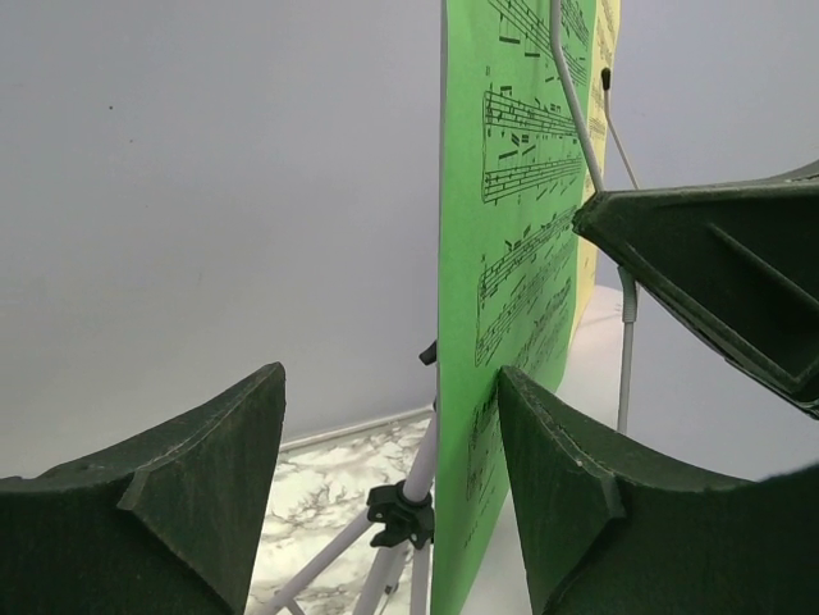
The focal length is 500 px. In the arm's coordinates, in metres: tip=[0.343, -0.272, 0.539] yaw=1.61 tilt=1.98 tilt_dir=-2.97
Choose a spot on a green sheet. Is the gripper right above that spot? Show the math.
Green sheet: pixel (513, 178)
Spot straight below the gripper: (391, 377)
Offset right in the picture ≈ 0.019 m
Offset up in the picture ≈ 0.020 m
Picture right, in the arm's axes = (cos(yaw), sin(yaw)) = (cos(1.61), sin(1.61)) = (-0.039, 0.999)
Picture up, in the arm's axes = (-sin(yaw), cos(yaw)) = (-0.999, -0.039)
Move = offset right * picture right + offset up * picture up = 0.019 * (-0.039, 0.999) + 0.020 * (-0.999, -0.039) = (-0.021, 0.018) m
Target = tip + move = (0.343, -0.272) + (-0.021, 0.018) = (0.322, -0.254) m
Length of the move = sqrt((-0.021)^2 + 0.018^2) = 0.028 m
Lined up (within 0.02 m)? 0.028 >= 0.02, so no
